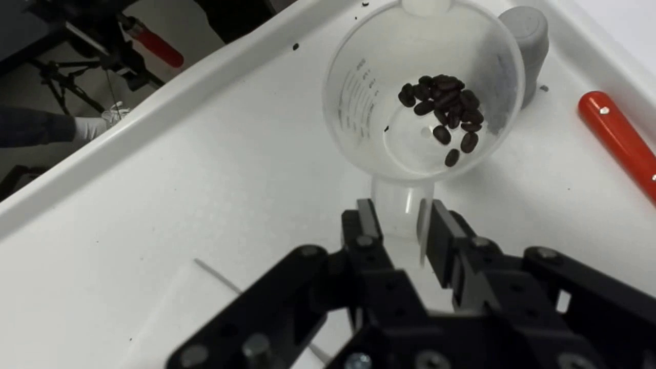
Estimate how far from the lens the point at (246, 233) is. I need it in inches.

Its depth is about 12.1in.

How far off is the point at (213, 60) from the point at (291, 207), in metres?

The distance is about 0.149m.

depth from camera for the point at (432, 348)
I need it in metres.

The camera is 0.076m from the point at (432, 348).

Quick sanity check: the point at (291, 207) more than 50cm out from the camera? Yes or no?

No

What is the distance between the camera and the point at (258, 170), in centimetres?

Maybe 31.8cm.

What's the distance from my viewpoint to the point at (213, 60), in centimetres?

About 33.1cm from the camera.

